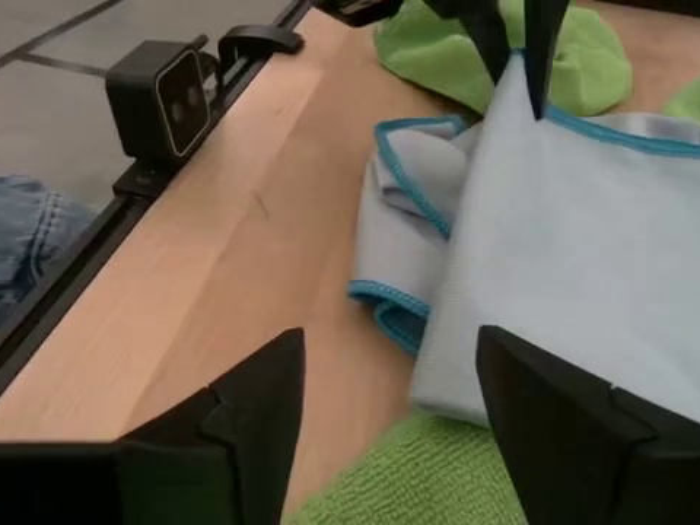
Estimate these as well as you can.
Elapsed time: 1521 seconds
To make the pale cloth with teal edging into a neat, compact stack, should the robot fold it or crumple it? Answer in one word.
Fold
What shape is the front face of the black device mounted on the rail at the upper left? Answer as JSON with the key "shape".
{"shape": "square"}
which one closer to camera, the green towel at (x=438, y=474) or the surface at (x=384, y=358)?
The green towel at (x=438, y=474)
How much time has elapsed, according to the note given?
1521 seconds
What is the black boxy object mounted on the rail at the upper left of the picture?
A small camera
